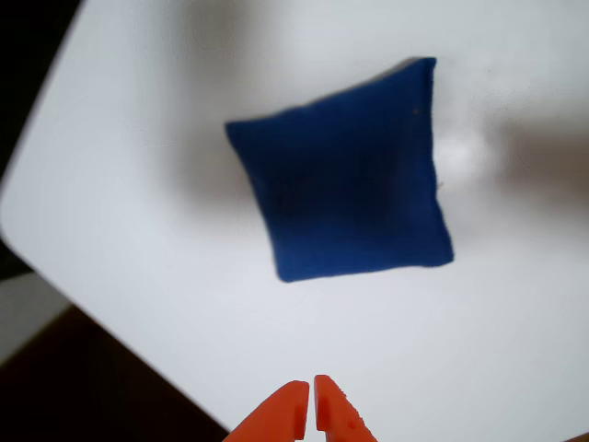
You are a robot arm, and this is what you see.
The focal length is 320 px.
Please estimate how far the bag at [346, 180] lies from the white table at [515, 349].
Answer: 0.173 m
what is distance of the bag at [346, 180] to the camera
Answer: 0.202 m
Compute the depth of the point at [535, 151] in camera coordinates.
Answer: 0.175 m
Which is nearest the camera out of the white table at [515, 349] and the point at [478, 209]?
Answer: The point at [478, 209]
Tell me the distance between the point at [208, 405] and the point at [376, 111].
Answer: 0.302 m
